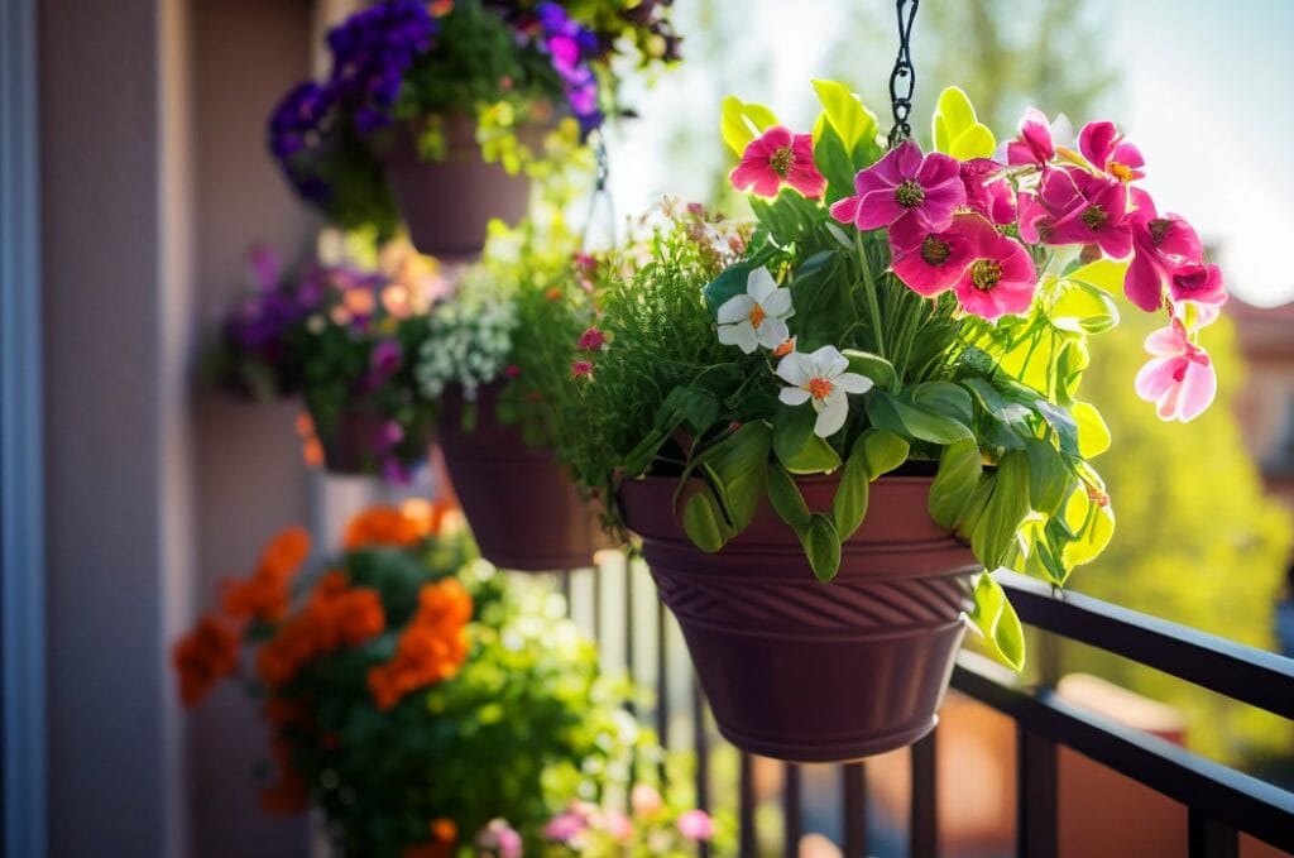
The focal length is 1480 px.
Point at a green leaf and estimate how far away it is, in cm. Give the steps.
Pixel: (1003, 511)
Edge pixels: (985, 566), (1021, 451)
Size in the image = sqrt((1021 - 985)^2 + (566 - 451)^2) = 121 px
Physical size: about 8.7 cm
Depth = focal length * physical size / size in the image = 1480 * 8.7 / 121 = 106.4 cm
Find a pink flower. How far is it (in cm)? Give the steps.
Pixel: (905, 191)
Edge pixels: (830, 207), (961, 177)
Size in the image = sqrt((961 - 830)^2 + (207 - 177)^2) = 134 px
Physical size: about 9.2 cm
Depth = focal length * physical size / size in the image = 1480 * 9.2 / 134 = 101.6 cm
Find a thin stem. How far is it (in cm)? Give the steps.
Pixel: (871, 293)
Edge pixels: (858, 230), (883, 358)
Size in the image = sqrt((883 - 858)^2 + (358 - 230)^2) = 130 px
Physical size: about 9.7 cm
Depth = focal length * physical size / size in the image = 1480 * 9.7 / 130 = 110.4 cm
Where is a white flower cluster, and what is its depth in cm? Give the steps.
Pixel: (466, 345)
Edge pixels: (422, 389), (511, 302)
Size in the image = sqrt((511 - 422)^2 + (389 - 302)^2) = 124 px
Physical size: about 13.9 cm
Depth = focal length * physical size / size in the image = 1480 * 13.9 / 124 = 165.9 cm
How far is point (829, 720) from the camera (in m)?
1.17
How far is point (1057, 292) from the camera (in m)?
1.14
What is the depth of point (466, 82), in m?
1.77
